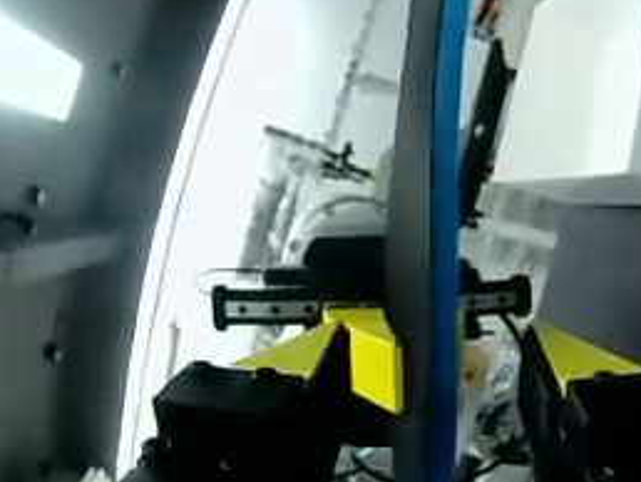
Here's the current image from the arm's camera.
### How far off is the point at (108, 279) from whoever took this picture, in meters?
5.164 meters.

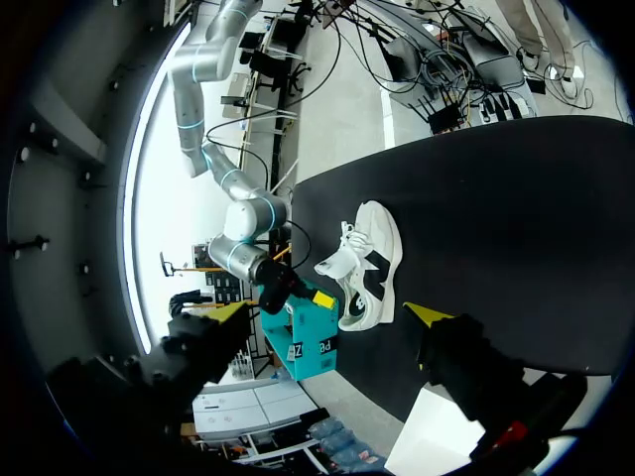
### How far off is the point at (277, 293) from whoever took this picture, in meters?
0.427 meters.

